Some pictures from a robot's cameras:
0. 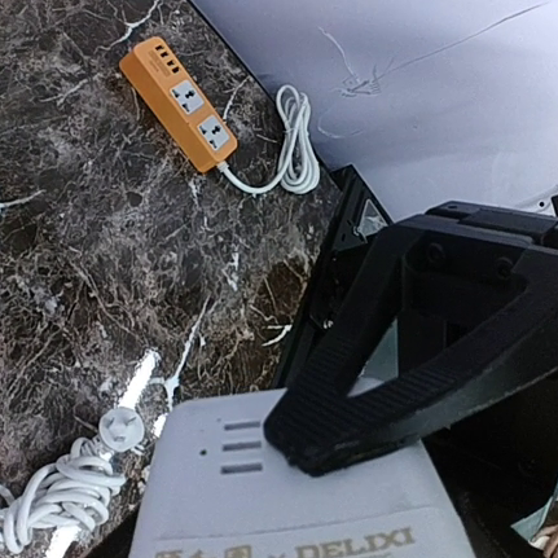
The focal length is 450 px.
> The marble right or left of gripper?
left
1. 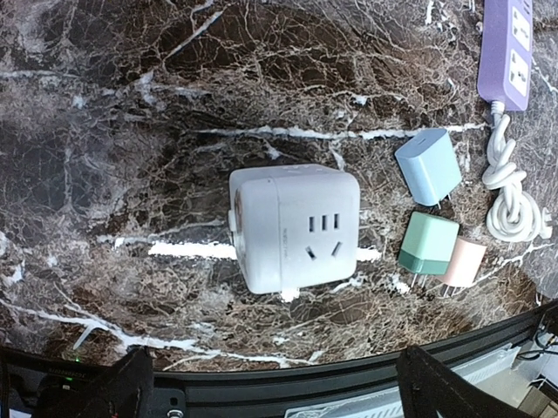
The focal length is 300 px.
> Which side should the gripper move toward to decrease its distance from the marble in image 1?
left
